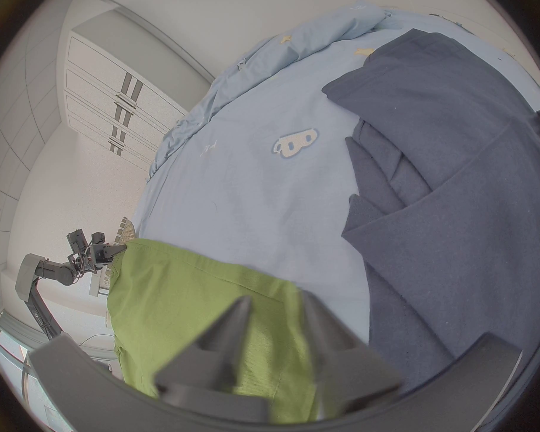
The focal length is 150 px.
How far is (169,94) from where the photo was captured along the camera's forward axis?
84.9 cm

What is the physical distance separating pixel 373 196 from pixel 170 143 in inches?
35.91

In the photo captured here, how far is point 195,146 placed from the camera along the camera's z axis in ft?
1.298

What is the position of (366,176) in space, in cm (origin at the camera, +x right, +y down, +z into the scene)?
(6.3, -2.6, 8.9)

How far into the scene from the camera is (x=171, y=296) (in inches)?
5.17

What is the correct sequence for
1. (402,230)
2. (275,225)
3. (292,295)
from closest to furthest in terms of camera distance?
(402,230) < (292,295) < (275,225)

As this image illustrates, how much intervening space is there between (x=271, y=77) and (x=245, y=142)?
0.845ft

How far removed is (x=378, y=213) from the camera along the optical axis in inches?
2.92

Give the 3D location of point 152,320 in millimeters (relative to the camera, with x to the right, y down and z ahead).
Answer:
(-133, 118, 125)

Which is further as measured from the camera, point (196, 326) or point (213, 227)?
point (213, 227)

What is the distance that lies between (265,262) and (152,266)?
0.614ft

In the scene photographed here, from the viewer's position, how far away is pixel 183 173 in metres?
0.344

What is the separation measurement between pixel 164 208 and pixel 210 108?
36.6 centimetres

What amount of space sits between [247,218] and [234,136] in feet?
0.582

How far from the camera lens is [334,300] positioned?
75 mm

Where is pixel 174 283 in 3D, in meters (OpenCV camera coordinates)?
(-0.101, 0.072, 0.139)

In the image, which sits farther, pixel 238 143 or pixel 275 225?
pixel 238 143

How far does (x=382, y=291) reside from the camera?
0.198ft

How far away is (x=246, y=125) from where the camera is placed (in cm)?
23.3

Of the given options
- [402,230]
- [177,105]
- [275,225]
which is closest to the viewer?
[402,230]

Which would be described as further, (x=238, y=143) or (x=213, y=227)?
(x=238, y=143)

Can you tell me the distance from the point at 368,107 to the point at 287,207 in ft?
0.366

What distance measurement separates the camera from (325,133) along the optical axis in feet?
0.410
